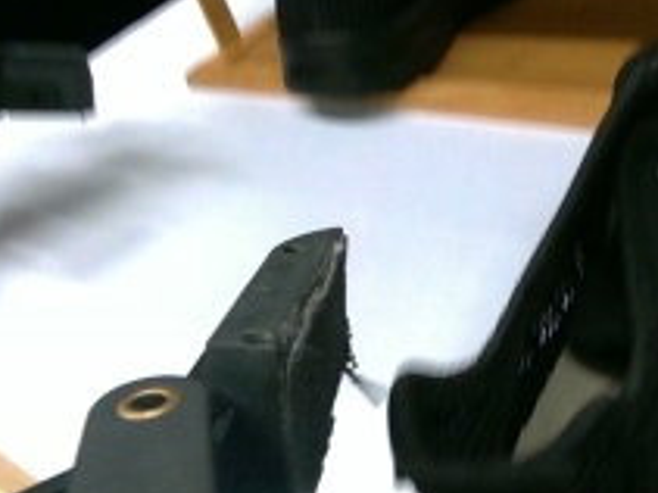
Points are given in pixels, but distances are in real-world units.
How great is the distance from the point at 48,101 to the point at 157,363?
0.155 metres

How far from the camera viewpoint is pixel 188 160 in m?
0.425

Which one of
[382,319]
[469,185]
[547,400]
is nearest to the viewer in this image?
[547,400]

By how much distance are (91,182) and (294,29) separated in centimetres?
16.3

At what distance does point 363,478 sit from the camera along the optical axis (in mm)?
224

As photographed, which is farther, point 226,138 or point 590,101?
point 226,138

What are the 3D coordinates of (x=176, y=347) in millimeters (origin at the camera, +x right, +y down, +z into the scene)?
(-63, 43, 304)

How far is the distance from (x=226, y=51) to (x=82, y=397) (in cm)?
29.8

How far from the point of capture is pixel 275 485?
0.249 feet

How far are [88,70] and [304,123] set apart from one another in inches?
4.58

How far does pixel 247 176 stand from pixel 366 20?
0.353ft

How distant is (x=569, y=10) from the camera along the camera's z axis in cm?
40.3

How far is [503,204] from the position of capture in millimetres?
298

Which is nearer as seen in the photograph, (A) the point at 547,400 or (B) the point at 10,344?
(A) the point at 547,400

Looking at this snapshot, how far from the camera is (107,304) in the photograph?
0.345 m

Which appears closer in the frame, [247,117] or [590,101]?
[590,101]

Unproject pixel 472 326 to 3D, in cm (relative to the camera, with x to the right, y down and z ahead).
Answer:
(5.5, 3.0, 25.3)

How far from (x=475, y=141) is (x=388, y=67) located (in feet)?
0.232

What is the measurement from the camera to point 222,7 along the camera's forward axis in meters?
0.506

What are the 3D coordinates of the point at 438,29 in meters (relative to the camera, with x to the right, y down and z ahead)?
(0.065, -0.129, 0.397)

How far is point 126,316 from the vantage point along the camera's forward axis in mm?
333

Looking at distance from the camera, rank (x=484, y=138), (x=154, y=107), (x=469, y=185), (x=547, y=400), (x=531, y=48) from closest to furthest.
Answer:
1. (x=547, y=400)
2. (x=469, y=185)
3. (x=484, y=138)
4. (x=531, y=48)
5. (x=154, y=107)

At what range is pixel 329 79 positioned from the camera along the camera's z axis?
1.232 ft
